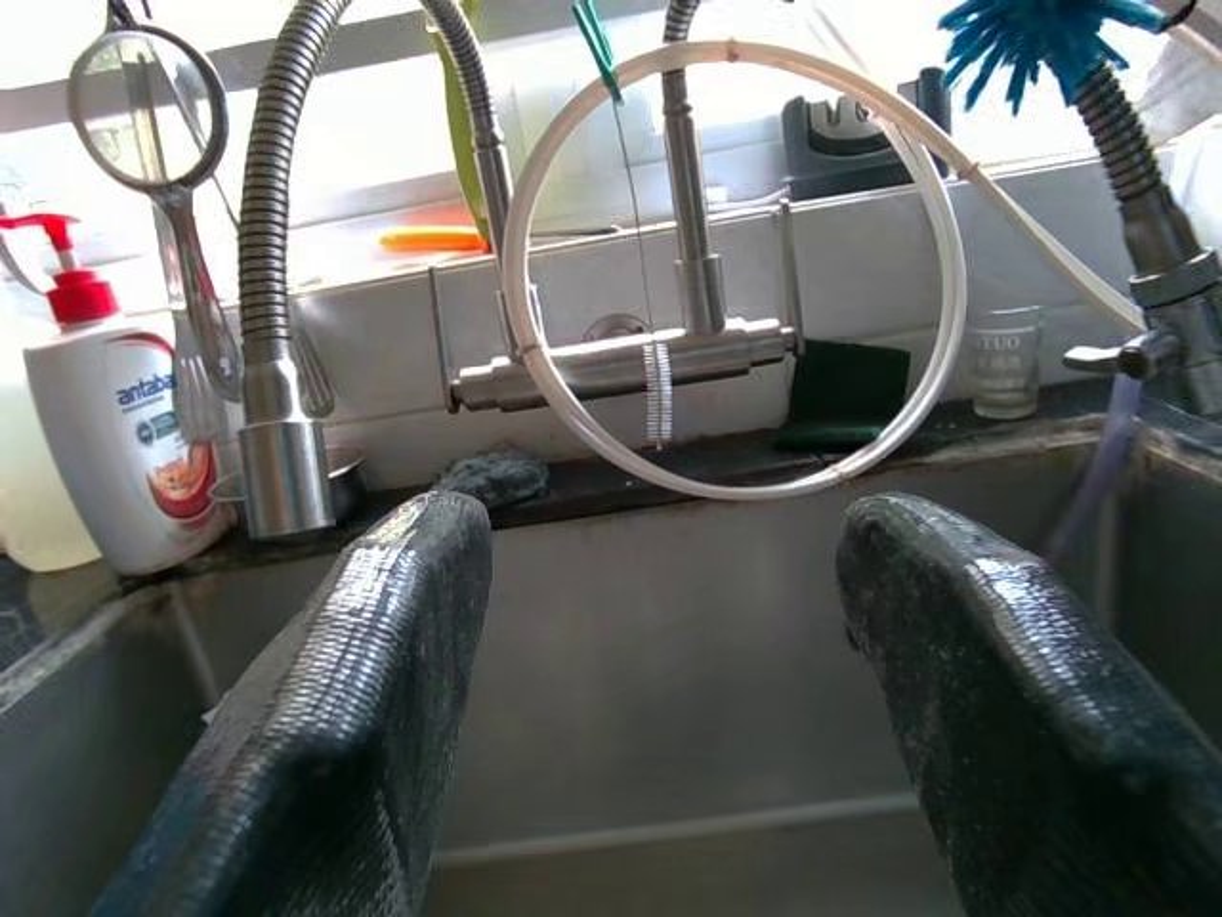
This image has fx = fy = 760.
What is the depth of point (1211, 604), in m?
0.341
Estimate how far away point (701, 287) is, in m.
0.391
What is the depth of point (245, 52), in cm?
42.3
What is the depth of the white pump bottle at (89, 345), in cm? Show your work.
True size ~ 19.8 cm
Edges: (37, 215), (176, 562)
Apparent size = sqrt((176 - 37)**2 + (562 - 215)**2) = 374 px
Distance = focal length * true size / apparent size = 760 * 19.8 / 374 = 40.2 cm
